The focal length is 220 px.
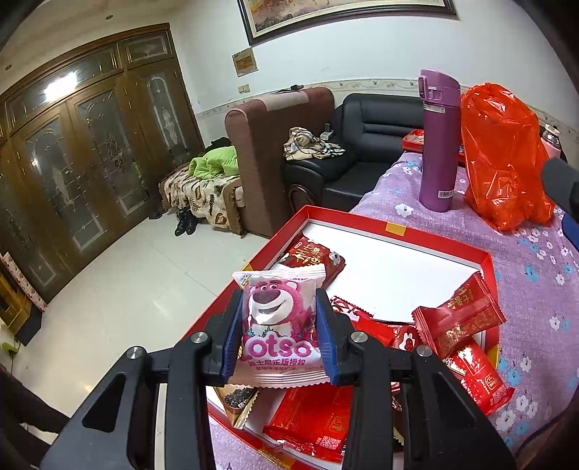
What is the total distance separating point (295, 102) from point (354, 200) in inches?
29.26

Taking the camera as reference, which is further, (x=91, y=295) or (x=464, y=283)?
(x=91, y=295)

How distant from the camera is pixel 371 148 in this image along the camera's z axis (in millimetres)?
1319

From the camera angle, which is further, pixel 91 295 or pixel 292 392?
pixel 91 295

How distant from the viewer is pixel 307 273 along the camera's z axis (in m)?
0.127

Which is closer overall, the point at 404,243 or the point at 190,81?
the point at 404,243

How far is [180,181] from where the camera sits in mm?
1976

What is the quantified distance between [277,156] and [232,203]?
0.475 metres

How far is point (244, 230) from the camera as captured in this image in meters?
1.700

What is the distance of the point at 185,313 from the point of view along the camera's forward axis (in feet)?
4.019

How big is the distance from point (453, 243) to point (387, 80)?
5.546ft

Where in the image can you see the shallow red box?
[485, 259]

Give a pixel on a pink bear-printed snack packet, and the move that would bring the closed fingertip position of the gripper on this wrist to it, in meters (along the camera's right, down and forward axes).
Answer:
[277,325], offset (-0.001, 0.006, -0.034)

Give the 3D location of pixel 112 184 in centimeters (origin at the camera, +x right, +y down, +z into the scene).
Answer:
(-199.3, -63.6, 207.7)

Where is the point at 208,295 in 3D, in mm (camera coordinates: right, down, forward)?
(-433, 361, 1308)

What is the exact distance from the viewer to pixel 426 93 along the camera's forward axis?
0.211m

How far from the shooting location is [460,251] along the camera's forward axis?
0.665 feet

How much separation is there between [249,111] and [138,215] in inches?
87.33

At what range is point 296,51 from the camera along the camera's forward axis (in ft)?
4.812
